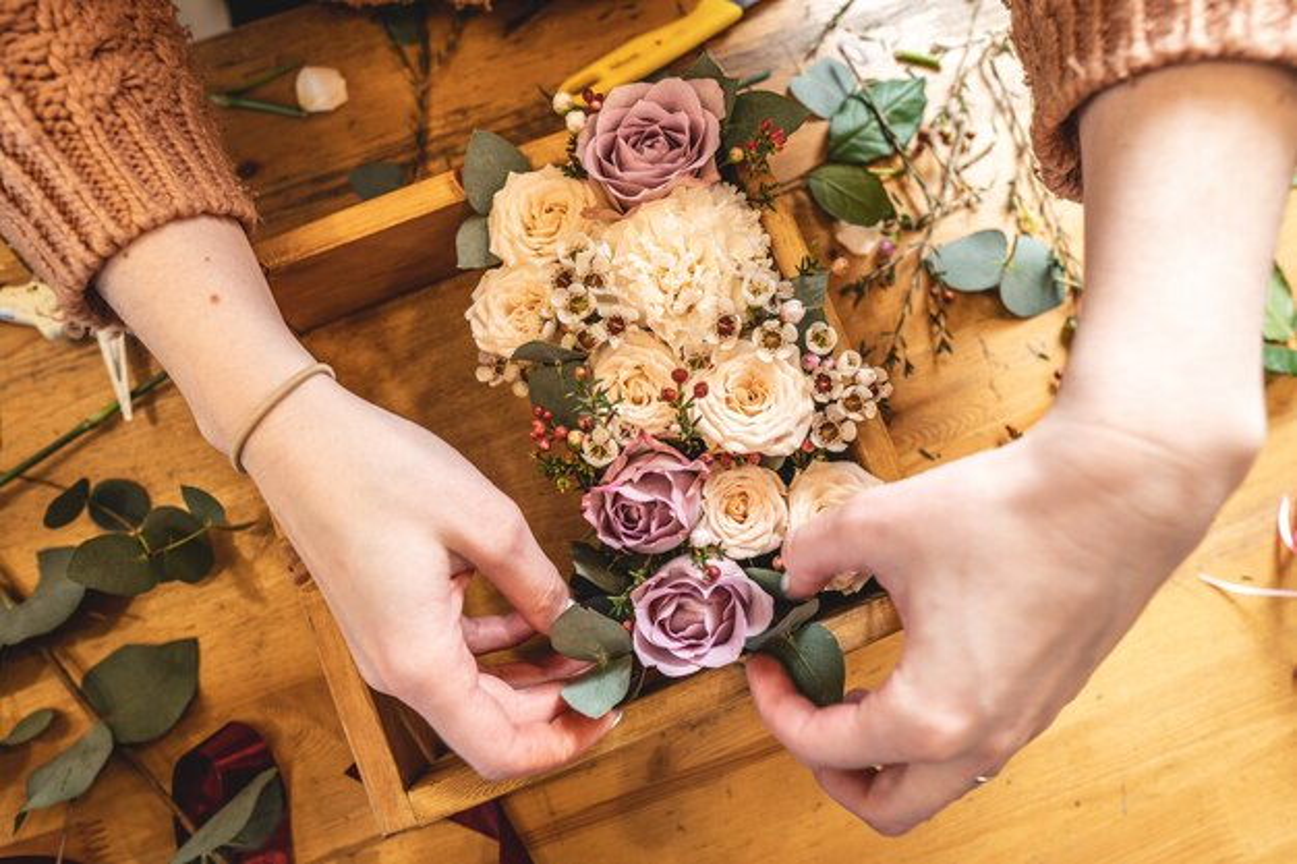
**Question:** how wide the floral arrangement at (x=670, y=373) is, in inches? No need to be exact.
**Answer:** I'd say 8 in.

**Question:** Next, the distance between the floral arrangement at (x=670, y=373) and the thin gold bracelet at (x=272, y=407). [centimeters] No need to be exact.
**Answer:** ~19 cm

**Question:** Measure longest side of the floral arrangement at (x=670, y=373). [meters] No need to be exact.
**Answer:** I'd say 0.29 m.

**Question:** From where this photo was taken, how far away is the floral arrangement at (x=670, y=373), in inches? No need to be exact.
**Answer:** 29 in, roughly.

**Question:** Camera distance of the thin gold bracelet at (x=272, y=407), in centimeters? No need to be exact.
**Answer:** Roughly 66 cm.

